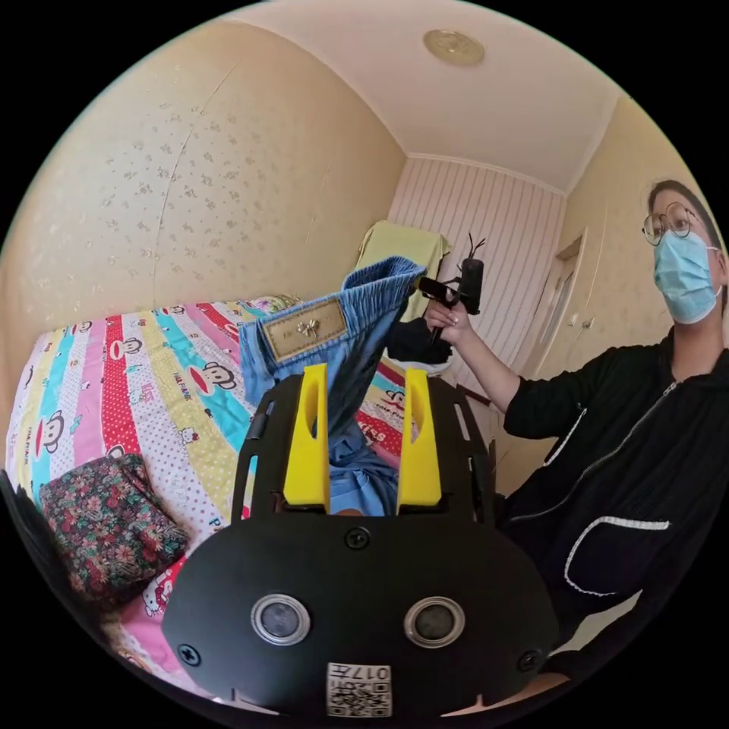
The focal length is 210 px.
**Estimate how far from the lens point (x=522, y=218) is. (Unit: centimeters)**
181.0

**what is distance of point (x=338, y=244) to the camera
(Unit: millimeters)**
2059

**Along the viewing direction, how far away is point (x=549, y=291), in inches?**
76.4

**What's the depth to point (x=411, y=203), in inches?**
90.5

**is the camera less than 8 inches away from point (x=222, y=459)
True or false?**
false

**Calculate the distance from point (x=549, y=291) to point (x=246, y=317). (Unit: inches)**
124.4

